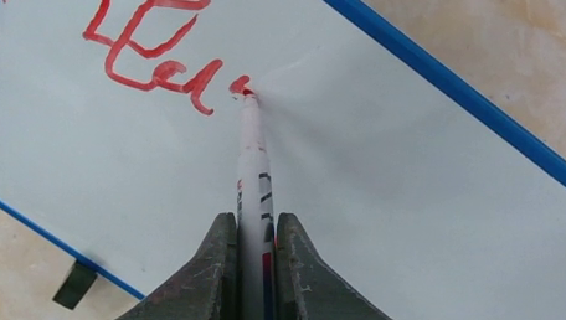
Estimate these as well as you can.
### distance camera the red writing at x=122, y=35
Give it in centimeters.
18.9 cm

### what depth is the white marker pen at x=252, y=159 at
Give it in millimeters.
161 mm

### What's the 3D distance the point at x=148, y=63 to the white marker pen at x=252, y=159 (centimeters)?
6.2 cm

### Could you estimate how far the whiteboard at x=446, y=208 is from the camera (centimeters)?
20.0 cm

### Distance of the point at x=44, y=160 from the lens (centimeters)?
25.0 cm

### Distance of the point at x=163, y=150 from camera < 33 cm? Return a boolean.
true

